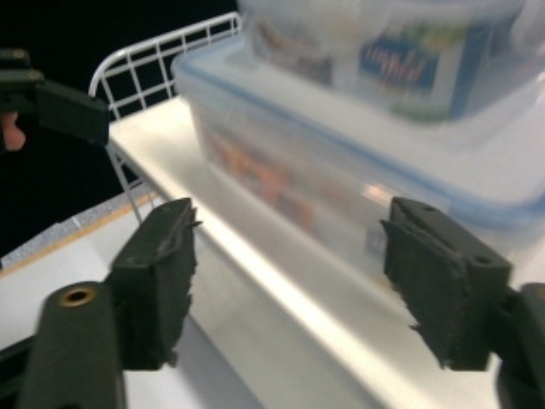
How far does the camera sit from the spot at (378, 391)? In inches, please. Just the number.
5.2
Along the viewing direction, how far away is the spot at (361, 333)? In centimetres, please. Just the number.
14.9
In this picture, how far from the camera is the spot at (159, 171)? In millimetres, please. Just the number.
246
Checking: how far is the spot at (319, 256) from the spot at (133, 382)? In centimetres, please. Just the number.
26.9
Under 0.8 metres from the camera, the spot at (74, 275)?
yes
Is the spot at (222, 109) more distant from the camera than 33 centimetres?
no
